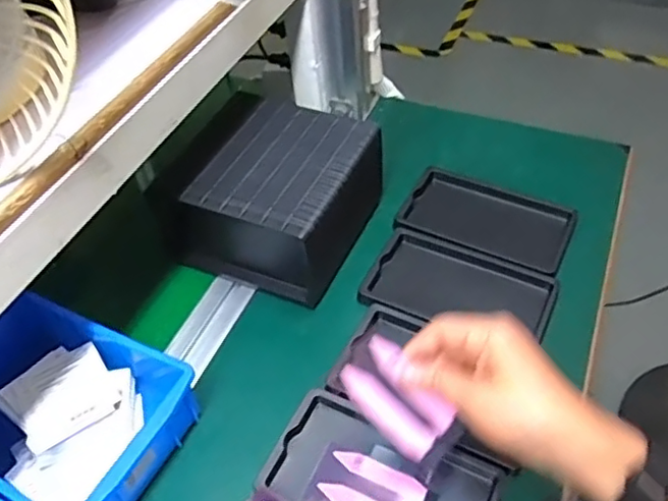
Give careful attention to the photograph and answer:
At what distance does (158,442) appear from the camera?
0.452 metres

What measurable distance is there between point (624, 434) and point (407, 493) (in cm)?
16.0

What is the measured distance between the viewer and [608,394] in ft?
3.913

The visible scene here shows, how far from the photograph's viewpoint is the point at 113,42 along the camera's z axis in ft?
1.515

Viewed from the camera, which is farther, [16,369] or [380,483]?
[16,369]

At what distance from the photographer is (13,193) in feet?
1.162

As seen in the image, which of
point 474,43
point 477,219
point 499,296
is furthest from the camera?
point 474,43

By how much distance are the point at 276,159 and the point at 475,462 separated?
302 mm

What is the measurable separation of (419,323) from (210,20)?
297 mm

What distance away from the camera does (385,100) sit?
781 mm

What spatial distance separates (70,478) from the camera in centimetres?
45.8

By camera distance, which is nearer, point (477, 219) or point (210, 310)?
point (210, 310)

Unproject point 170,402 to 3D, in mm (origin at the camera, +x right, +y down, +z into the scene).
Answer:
(-117, 109, 450)

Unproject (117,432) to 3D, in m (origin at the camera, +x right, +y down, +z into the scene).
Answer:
(-0.161, 0.135, 0.467)

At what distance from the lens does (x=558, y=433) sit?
14.37 inches

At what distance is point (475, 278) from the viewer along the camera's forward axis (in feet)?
1.957

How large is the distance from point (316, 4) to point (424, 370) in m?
0.406

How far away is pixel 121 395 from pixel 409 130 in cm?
44.1

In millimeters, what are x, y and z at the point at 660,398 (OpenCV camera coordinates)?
(622, 283, 1199)

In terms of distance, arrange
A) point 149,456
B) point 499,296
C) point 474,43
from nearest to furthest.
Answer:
1. point 149,456
2. point 499,296
3. point 474,43

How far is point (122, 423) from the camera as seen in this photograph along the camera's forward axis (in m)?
0.468

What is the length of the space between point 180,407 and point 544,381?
0.261 meters

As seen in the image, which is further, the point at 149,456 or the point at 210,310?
the point at 210,310
